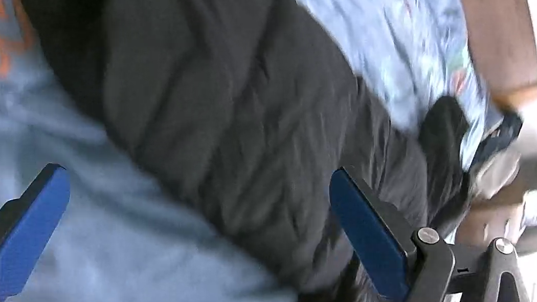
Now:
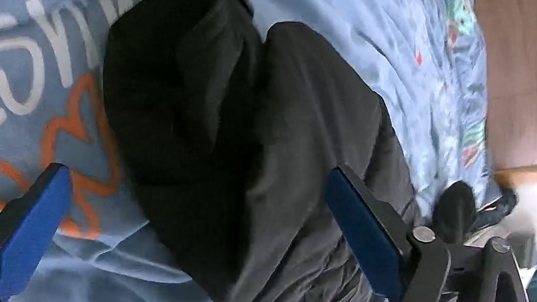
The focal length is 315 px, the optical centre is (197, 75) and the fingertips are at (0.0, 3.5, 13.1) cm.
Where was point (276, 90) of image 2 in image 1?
out of view
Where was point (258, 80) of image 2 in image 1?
out of view
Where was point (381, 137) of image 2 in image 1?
[276, 4]
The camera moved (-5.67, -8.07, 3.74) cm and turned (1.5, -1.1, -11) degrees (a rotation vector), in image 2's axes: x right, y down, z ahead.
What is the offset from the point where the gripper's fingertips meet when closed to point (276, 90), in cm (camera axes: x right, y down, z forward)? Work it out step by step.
In image 1: out of view, so can't triangulate
Depth ≈ 14.2 cm
Right of the camera = (x - centre x) × depth / focal length = (276 - 197) × 14.2 / 315 = 3.6 cm
Down from the camera = (y - centre y) × depth / focal length = (90 - 75) × 14.2 / 315 = 0.7 cm
Offset = (right, down, depth) - fingertips = (3.6, 0.7, 14.2) - (0.0, 3.5, 13.1) = (3.6, -2.8, 1.1) cm
Between the fingers? no
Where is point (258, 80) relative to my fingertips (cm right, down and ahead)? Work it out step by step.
In image 1: out of view, so can't triangulate
Depth ≈ 14.4 cm
Right of the camera = (x - centre x) × depth / focal length = (258 - 197) × 14.4 / 315 = 2.8 cm
Down from the camera = (y - centre y) × depth / focal length = (80 - 75) × 14.4 / 315 = 0.2 cm
Offset = (right, down, depth) - fingertips = (2.8, 0.2, 14.4) - (0.0, 3.5, 13.1) = (2.8, -3.3, 1.3) cm
Between the fingers? no
